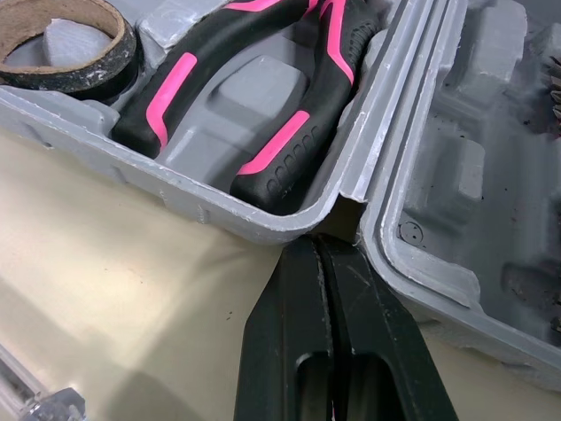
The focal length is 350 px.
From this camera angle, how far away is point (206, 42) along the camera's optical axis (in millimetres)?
101

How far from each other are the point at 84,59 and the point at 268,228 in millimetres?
72

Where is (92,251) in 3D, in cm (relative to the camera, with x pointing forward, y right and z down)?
(10.0, -5.4, 1.2)

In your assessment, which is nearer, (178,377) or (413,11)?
(178,377)

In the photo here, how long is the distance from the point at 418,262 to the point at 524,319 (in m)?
0.047

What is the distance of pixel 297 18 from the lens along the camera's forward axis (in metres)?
0.128

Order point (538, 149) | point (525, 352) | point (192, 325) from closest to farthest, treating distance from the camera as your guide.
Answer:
1. point (525, 352)
2. point (192, 325)
3. point (538, 149)

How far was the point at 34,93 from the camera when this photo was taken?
8.5 cm

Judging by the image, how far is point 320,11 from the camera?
131 mm

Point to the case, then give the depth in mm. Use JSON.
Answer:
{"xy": [175, 197], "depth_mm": 84}

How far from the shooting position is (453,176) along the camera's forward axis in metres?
0.109

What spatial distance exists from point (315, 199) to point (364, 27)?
0.073 m

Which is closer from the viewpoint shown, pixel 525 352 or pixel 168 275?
pixel 525 352

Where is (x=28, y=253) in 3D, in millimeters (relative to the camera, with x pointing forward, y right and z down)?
(97, -71, 12)

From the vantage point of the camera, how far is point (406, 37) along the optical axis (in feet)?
0.354

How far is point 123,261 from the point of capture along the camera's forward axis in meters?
0.100

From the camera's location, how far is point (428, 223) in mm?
106

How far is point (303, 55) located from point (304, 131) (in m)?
0.057
